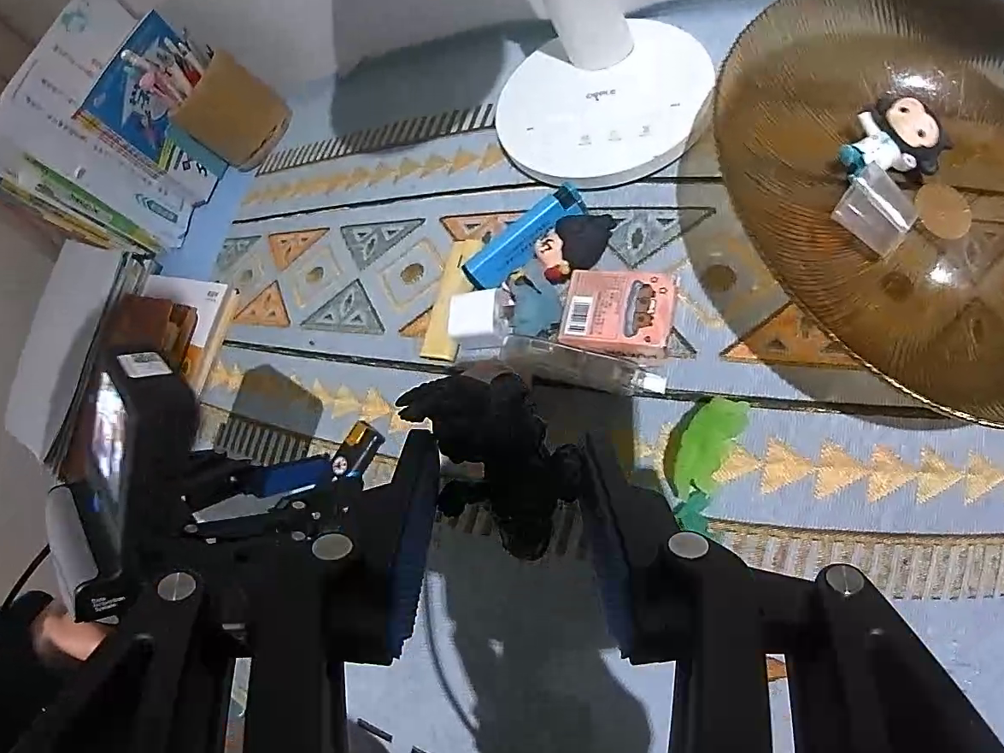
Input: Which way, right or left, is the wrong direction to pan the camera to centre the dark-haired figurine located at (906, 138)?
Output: left
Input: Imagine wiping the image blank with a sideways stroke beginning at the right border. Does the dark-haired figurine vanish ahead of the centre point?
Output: yes
